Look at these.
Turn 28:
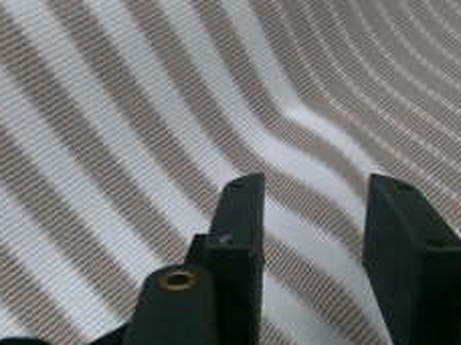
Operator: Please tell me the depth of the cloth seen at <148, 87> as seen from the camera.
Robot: 0.185 m
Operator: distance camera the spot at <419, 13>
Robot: 0.233 m
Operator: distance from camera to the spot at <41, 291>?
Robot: 0.164 m
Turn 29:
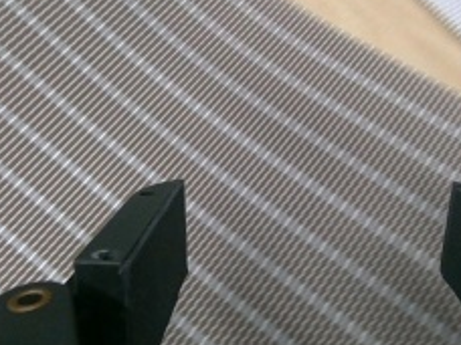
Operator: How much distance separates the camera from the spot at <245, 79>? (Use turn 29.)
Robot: 0.146 m
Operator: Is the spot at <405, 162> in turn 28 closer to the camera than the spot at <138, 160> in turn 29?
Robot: no
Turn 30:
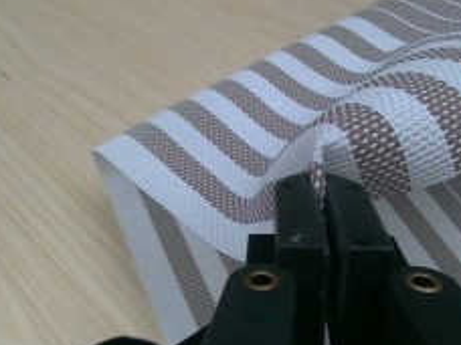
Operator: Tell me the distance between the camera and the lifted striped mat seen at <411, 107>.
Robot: 0.126 m
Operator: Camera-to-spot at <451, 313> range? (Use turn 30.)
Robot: 0.059 m
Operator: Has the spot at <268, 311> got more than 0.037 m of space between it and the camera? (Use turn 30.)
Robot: yes
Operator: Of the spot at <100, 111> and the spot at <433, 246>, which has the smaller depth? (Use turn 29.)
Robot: the spot at <433, 246>
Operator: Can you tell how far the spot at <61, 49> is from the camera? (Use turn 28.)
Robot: 0.168 m
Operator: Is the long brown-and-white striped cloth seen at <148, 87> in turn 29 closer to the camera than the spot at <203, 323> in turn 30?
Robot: yes
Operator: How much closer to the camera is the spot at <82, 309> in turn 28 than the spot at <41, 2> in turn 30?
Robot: 0.177 m
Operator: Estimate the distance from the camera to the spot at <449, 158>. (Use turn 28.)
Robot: 0.178 m
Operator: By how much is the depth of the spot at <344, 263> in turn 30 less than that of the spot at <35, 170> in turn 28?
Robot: 0.097 m
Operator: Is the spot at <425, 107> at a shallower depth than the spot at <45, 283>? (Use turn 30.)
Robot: yes
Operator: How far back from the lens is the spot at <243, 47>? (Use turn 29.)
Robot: 0.151 m
